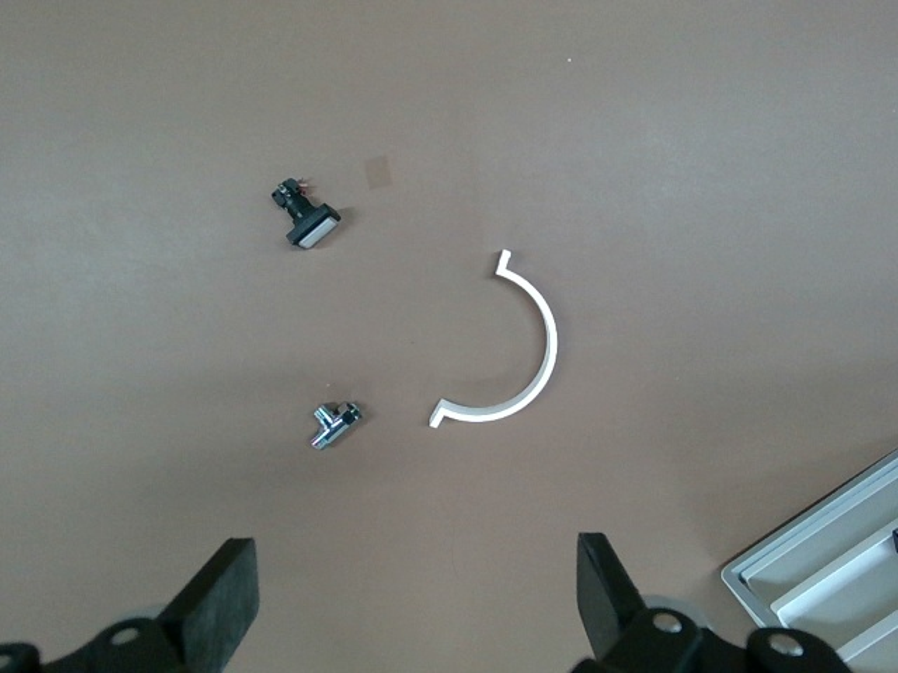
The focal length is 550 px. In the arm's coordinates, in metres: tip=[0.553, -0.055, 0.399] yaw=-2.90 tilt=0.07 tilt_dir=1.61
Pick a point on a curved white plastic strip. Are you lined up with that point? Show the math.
Curved white plastic strip: at (446, 410)
Going straight down, the gripper lands at: (449, 341)
Gap right in the image ≈ -0.003 m
Gap up in the image ≈ -0.067 m
Image right, in the arm's axes = (cos(yaw), sin(yaw)) = (cos(-2.90), sin(-2.90)) = (-0.971, -0.239)
Image up, in the arm's axes = (-sin(yaw), cos(yaw)) = (0.239, -0.971)
Move = gap right × image right + gap up × image up = -0.003 × (-0.971, -0.239) + (-0.067) × (0.239, -0.971) = (-0.013, 0.066) m
Goal = tip + move = (0.553, -0.055) + (-0.013, 0.066) = (0.540, 0.011) m
Length of the move = √((-0.013)² + 0.066²) = 0.067 m
Lined up (within 0.02 m)? 0.067 ≥ 0.02, so no
